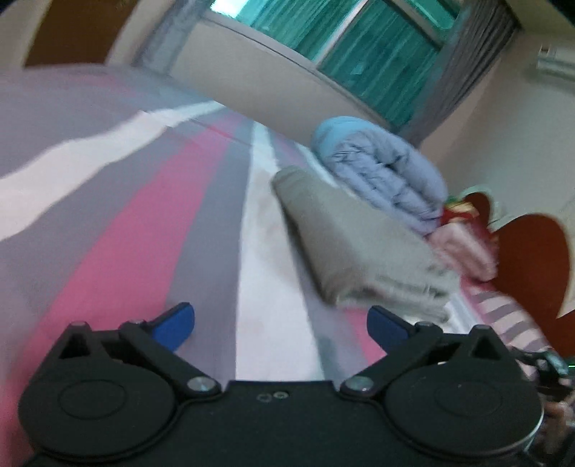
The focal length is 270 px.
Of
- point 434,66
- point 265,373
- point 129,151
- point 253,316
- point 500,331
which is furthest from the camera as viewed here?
point 434,66

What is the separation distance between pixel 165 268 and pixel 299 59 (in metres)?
1.701

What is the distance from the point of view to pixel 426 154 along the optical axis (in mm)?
1805

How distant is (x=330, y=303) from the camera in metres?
0.213

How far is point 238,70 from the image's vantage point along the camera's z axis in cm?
132.8

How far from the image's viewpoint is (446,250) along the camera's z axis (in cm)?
99.6

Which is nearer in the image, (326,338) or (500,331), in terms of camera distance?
(326,338)

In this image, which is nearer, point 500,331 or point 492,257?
point 500,331

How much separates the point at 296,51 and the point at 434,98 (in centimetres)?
100.3

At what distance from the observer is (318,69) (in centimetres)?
144.6

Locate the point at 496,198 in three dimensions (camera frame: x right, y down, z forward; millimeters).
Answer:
(1354, -303, 1282)

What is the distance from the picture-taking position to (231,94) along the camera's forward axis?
1395mm

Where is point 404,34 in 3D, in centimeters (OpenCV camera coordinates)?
(88.7, -155.3, 134.9)

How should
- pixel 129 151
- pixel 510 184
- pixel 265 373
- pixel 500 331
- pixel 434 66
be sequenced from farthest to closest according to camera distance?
1. pixel 434 66
2. pixel 510 184
3. pixel 500 331
4. pixel 129 151
5. pixel 265 373

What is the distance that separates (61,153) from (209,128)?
36.6 centimetres

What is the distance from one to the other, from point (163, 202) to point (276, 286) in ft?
0.365

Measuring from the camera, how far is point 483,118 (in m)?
1.501

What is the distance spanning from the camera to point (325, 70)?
1474 mm

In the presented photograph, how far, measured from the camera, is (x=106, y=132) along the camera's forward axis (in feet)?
0.759

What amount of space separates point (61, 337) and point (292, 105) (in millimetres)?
1696

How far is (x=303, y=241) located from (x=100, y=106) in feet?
1.111

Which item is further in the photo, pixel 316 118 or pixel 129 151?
pixel 316 118

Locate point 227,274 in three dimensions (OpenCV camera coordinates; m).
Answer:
(-0.036, 0.018, 0.172)
